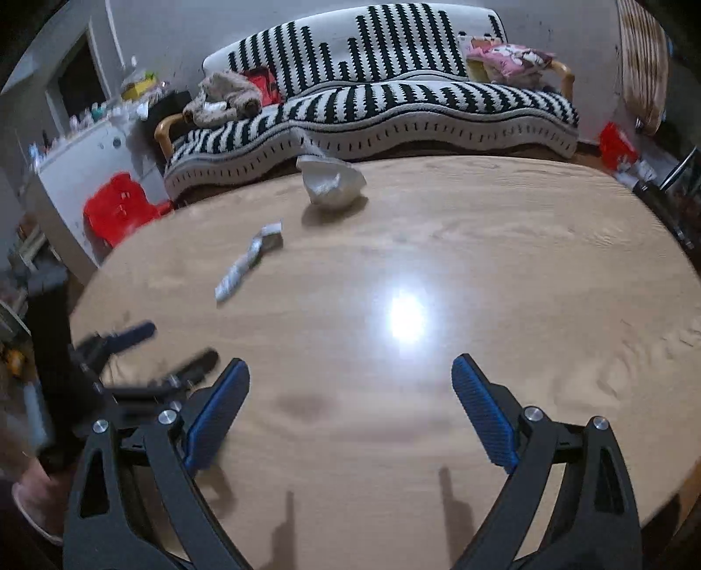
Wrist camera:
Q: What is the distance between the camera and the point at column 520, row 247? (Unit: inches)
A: Approximately 9.4 inches
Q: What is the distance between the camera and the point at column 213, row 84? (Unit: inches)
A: Approximately 34.5 inches
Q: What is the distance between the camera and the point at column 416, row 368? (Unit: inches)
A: Approximately 7.4 inches
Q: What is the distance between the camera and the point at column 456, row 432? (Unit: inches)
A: Approximately 5.9 inches
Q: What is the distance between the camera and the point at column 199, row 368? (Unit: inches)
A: Approximately 6.3 inches
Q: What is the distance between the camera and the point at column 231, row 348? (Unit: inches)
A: Approximately 9.0 inches
